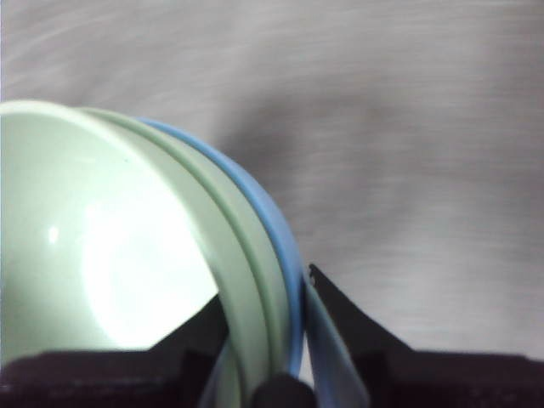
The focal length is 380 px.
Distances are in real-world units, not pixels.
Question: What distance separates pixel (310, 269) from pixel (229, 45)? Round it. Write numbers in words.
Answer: nineteen centimetres

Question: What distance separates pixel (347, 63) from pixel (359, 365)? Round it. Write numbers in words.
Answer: twenty centimetres

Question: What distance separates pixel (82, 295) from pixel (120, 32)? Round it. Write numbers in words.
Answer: twenty-three centimetres

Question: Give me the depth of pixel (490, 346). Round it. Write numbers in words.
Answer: nineteen centimetres

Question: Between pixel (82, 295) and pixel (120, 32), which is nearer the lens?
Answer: pixel (82, 295)

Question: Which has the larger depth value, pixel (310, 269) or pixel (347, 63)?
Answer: pixel (347, 63)

